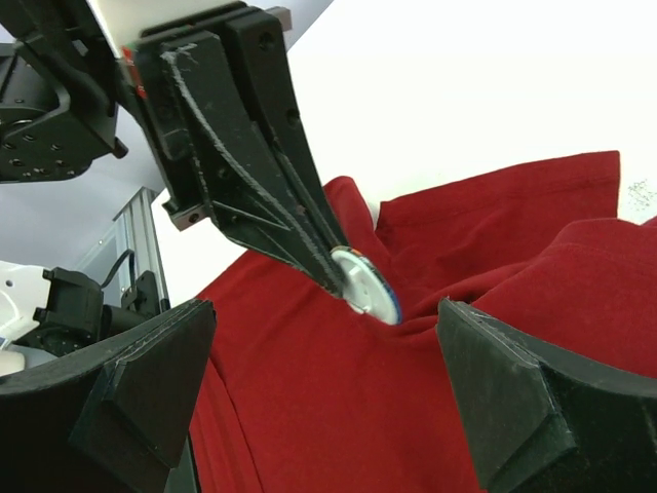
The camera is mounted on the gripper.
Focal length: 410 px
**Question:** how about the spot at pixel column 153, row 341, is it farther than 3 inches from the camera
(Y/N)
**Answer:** Y

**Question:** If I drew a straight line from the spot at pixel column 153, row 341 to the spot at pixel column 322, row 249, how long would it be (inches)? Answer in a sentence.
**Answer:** It's about 3.7 inches.

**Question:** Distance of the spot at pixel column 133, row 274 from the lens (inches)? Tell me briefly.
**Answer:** Roughly 23.2 inches.

